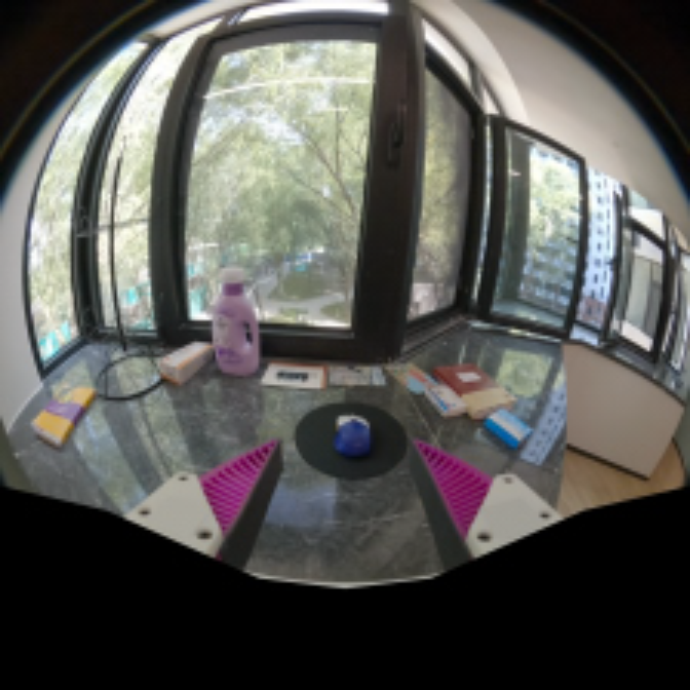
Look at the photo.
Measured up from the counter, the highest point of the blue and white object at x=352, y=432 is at 5 centimetres.
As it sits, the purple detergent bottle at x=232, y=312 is 26 centimetres tall.
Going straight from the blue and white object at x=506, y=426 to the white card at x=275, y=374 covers 58 centimetres.
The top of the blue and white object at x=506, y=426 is 3 centimetres above the counter.
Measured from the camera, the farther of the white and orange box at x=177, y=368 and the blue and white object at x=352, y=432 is the white and orange box.
